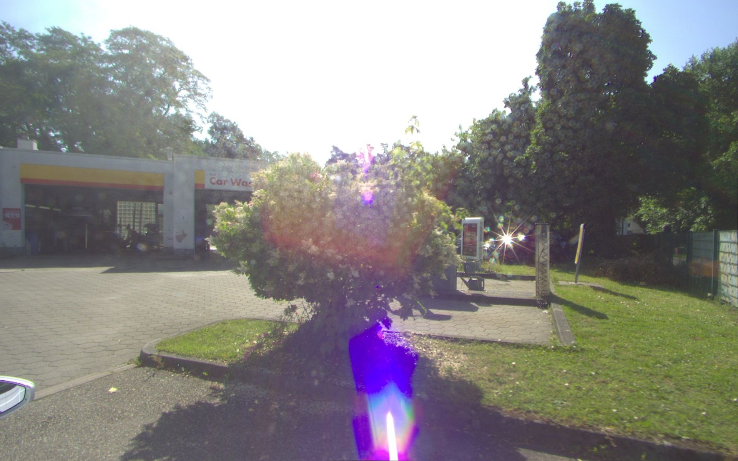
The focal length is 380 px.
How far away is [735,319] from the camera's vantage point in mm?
6415

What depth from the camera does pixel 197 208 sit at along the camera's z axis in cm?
1874

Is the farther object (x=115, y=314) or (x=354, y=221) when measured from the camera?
(x=115, y=314)

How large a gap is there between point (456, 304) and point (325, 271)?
15.8 feet

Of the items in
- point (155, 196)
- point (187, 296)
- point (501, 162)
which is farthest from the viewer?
point (155, 196)

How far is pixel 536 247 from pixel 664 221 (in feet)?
140

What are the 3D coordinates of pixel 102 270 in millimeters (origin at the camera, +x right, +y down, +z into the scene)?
(-8436, 1011, 11920)

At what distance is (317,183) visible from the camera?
4.22 metres

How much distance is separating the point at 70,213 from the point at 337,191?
70.1 feet

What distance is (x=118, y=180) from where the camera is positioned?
17.9 m

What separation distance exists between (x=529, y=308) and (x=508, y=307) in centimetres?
40

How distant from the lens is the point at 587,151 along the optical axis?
1364cm

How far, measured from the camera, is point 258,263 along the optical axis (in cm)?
397

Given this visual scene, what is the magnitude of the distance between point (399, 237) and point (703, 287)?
369 inches

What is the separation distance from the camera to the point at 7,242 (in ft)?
53.6

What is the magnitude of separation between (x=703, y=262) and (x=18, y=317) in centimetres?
1444

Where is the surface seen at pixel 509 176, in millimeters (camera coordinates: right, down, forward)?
(7227, -3060, 19540)

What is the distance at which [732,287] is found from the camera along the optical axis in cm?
745

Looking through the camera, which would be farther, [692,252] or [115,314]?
[692,252]

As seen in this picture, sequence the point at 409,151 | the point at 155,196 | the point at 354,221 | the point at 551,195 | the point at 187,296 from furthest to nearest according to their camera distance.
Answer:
the point at 155,196 → the point at 551,195 → the point at 187,296 → the point at 354,221 → the point at 409,151

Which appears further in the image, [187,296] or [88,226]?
[88,226]

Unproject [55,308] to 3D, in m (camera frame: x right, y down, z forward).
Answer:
(-5.84, 1.27, 7.03)

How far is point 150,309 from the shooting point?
23.7 ft
